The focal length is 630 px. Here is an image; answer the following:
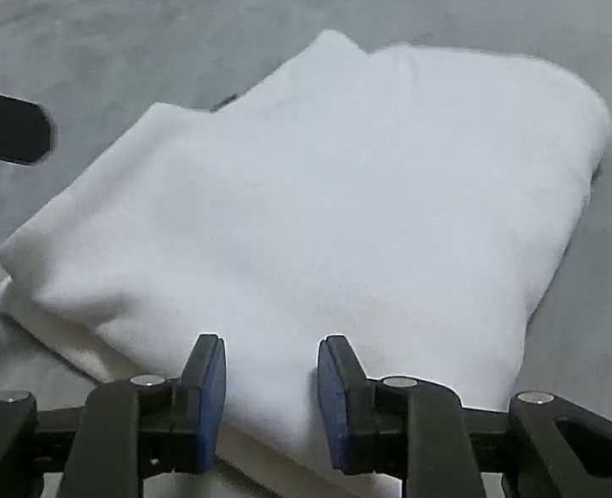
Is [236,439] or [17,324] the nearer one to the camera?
[236,439]

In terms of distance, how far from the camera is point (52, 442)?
86 millimetres

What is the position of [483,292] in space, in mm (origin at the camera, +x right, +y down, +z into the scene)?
(50, 12, 172)

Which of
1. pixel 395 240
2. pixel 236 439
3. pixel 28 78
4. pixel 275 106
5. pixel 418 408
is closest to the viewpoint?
pixel 418 408

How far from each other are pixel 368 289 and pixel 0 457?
0.376 feet

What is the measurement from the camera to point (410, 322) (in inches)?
6.31

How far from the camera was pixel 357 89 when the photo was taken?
0.844ft

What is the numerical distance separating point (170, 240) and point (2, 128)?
62 mm

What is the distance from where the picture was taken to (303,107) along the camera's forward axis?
0.809ft

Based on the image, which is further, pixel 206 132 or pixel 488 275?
pixel 206 132

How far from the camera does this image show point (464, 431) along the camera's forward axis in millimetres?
87

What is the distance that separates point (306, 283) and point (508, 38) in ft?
1.139

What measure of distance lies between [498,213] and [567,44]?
0.293 m

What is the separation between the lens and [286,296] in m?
0.171

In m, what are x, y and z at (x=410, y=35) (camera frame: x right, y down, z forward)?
(0.078, -0.155, 0.439)

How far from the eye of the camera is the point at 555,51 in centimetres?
42.0

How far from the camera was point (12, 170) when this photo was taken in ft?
1.009

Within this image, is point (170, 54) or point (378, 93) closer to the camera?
point (378, 93)

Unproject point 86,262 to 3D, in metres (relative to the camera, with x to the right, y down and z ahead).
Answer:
(-0.069, 0.005, 0.191)

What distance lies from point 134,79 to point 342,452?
1.110ft

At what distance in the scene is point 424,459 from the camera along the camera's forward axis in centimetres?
7.9

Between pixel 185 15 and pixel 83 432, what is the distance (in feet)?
1.464

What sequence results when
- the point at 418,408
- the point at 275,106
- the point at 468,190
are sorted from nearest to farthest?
the point at 418,408
the point at 468,190
the point at 275,106
